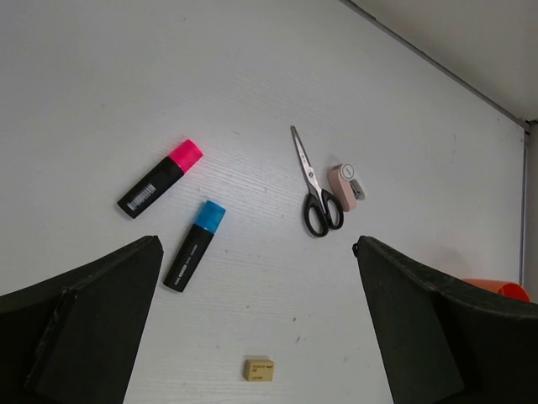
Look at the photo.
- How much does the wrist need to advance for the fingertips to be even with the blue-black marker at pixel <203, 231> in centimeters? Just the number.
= 12.8
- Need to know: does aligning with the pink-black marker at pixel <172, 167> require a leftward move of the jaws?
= yes
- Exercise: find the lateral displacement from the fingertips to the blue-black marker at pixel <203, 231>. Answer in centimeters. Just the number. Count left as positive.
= 7.0
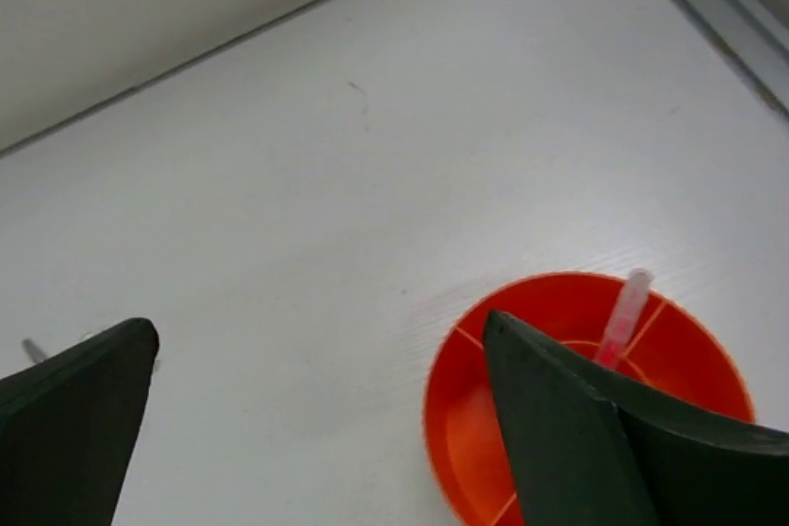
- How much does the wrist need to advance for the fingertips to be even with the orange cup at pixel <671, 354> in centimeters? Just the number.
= 6.2
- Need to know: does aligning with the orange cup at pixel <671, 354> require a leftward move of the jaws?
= no
